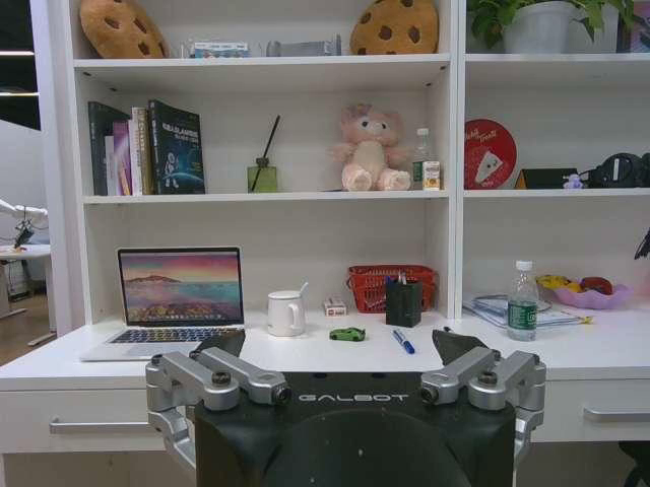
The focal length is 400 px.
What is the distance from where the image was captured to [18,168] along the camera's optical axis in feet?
16.18

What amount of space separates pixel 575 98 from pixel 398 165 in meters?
0.62

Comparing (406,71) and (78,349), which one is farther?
(406,71)

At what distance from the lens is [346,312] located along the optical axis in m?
1.15

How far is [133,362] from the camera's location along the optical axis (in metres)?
0.79

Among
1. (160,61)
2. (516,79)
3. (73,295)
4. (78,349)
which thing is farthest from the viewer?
(73,295)

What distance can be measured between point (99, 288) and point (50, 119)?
0.59 metres

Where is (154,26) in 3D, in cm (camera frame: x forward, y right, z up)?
(114.0, -47.5, 63.8)

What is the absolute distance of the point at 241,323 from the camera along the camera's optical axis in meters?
1.01

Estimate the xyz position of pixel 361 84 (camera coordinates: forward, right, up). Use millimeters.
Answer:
(1167, 123, 479)

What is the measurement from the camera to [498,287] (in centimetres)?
130.1

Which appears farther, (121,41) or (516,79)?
(516,79)

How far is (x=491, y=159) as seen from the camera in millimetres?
1185

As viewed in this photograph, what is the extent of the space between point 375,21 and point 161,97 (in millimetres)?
682

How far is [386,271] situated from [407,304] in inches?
11.71

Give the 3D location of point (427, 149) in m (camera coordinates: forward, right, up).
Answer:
(1.115, 0.303, 0.274)

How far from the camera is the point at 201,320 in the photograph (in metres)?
1.00

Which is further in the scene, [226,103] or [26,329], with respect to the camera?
[26,329]

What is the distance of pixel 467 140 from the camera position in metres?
1.17

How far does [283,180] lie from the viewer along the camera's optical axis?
49.86 inches

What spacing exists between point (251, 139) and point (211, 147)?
12.8 centimetres

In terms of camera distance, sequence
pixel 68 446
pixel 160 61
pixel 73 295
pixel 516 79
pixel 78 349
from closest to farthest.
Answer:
pixel 68 446 < pixel 78 349 < pixel 160 61 < pixel 516 79 < pixel 73 295

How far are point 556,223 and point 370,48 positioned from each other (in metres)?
0.81
